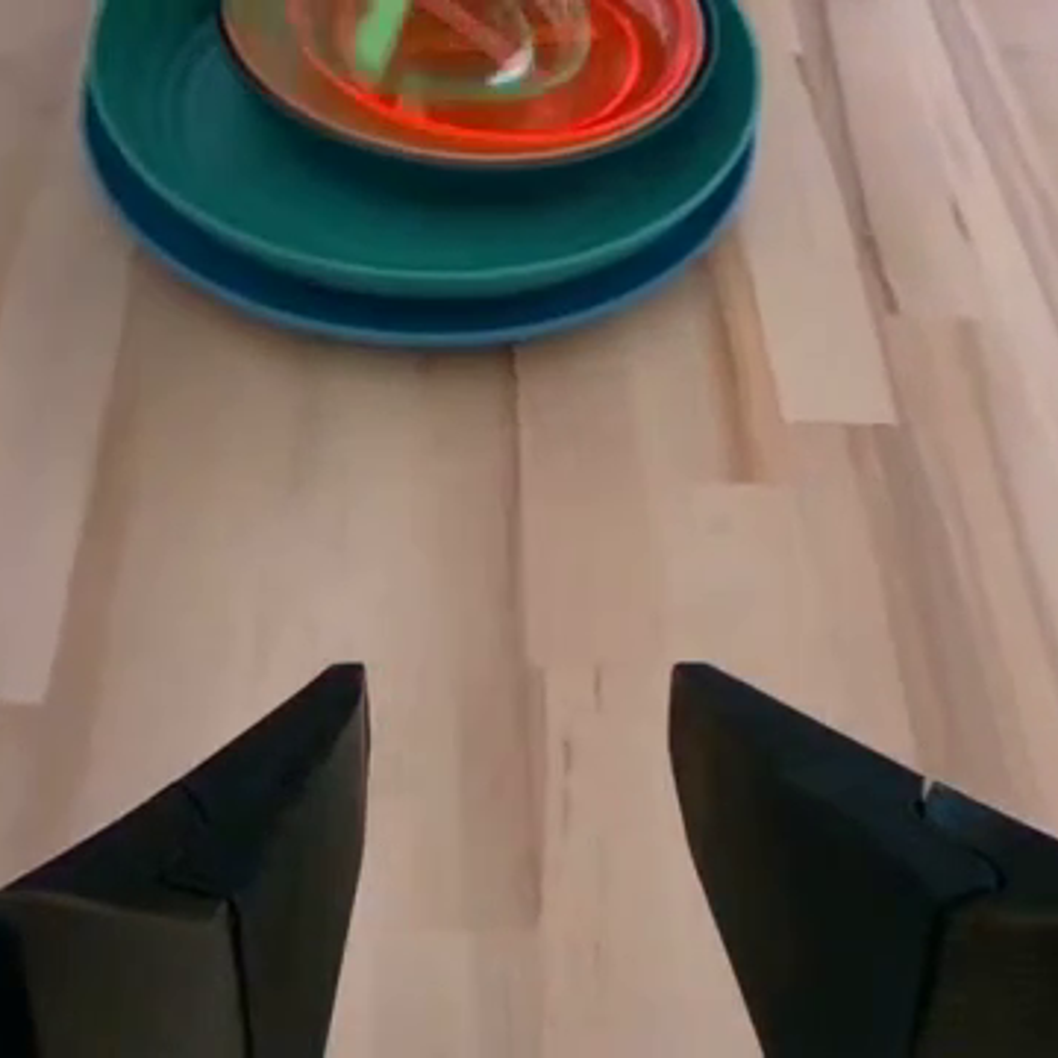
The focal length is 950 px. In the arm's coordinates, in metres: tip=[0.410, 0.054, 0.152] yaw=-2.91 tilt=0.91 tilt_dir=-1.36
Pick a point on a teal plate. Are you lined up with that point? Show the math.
Teal plate: at (424, 227)
Going straight down, the gripper lands at: (465, 928)
Gap right in the image ~ -0.015 m
Gap up in the image ~ 0.228 m
Image right, in the arm's axes = (cos(yaw), sin(yaw)) = (cos(-2.91), sin(-2.91)) = (-0.973, -0.230)
Image up, in the arm's axes = (-sin(yaw), cos(yaw)) = (0.230, -0.973)
Move = gap right * image right + gap up * image up = -0.015 * (-0.973, -0.230) + 0.228 * (0.230, -0.973) = (0.067, -0.218) m
Goal = tip + move = (0.410, 0.054) + (0.067, -0.218) = (0.477, -0.164) m
Distance to move = sqrt(0.067**2 + (-0.218)**2) = 0.228 m
Lined up (within 0.02 m)? 0.228 >= 0.02, so no
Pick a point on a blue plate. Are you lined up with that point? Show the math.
Blue plate: at (389, 312)
Going straight down, the gripper lands at: (465, 928)
Gap right in the image ~ -0.026 m
Gap up in the image ~ 0.189 m
Image right, in the arm's axes = (cos(yaw), sin(yaw)) = (cos(-2.91), sin(-2.91)) = (-0.973, -0.230)
Image up, in the arm's axes = (-sin(yaw), cos(yaw)) = (0.230, -0.973)
Move = gap right * image right + gap up * image up = -0.026 * (-0.973, -0.230) + 0.189 * (0.230, -0.973) = (0.069, -0.178) m
Goal = tip + move = (0.410, 0.054) + (0.069, -0.178) = (0.479, -0.124) m
Distance to move = sqrt(0.069**2 + (-0.178)**2) = 0.191 m
Lined up (within 0.02 m)? 0.191 >= 0.02, so no
